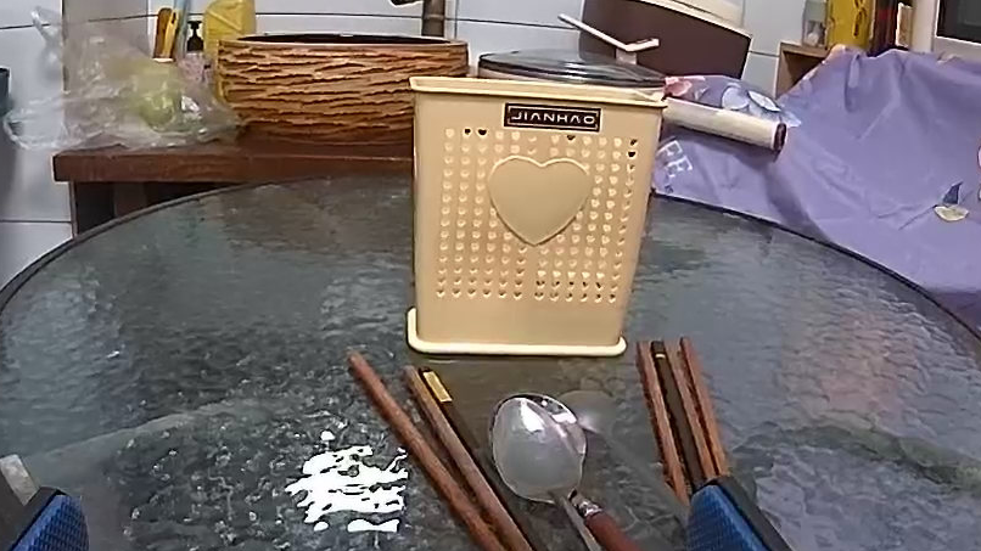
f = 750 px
Q: Estimate the cream perforated utensil holder's real width, not how big it looks in the image. I need it in centimetres.
A: 13.3 centimetres
Q: Could you estimate how far the metal spoon is from the camera? I need it in centimetres.
A: 31.2 centimetres
Q: Estimate the distance from the camera to the cream perforated utensil holder. I need it in centimetres.
A: 41.3 centimetres
